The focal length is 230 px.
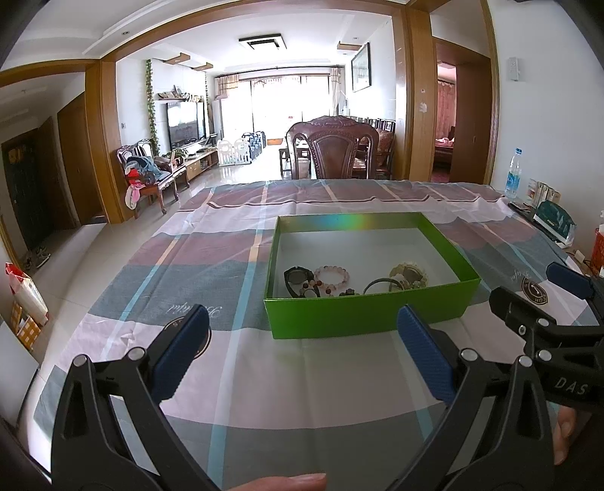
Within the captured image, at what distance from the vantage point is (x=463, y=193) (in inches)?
28.21

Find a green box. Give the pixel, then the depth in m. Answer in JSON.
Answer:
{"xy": [362, 313], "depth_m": 0.247}

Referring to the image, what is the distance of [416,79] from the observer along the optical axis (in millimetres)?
1668

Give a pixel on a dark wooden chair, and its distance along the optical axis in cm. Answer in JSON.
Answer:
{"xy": [332, 151], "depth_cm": 105.9}

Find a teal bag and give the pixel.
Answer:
[553,223]

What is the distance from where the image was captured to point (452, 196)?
2.252ft

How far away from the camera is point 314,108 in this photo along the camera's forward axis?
510.4 cm

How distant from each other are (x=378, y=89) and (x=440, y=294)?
139.10 inches

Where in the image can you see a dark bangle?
(378,285)

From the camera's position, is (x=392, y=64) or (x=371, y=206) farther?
(x=392, y=64)

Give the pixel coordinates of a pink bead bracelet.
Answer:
[332, 275]

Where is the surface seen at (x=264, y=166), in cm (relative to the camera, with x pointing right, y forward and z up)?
(-73.7, 429.6, 141.3)

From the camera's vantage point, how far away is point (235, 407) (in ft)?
0.621

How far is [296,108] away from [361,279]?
5768 millimetres

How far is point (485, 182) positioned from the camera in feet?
3.413

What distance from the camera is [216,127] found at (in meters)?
5.106

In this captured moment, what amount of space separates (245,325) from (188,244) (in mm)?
274

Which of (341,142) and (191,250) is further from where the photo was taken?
(341,142)

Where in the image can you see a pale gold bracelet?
(408,274)

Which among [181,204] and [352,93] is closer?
[181,204]

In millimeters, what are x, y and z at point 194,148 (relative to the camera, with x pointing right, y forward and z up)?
(-2203, 4119, 1846)

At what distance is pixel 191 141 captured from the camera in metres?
4.199

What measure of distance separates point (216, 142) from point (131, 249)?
12.716ft
